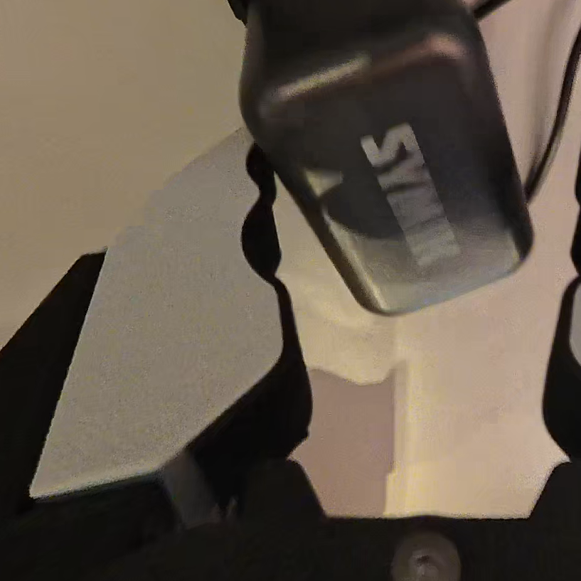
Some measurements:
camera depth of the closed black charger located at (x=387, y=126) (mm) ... 102
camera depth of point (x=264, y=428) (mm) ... 78
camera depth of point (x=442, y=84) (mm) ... 96
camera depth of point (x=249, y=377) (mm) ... 77
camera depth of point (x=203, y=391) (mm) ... 77
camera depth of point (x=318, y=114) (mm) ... 101
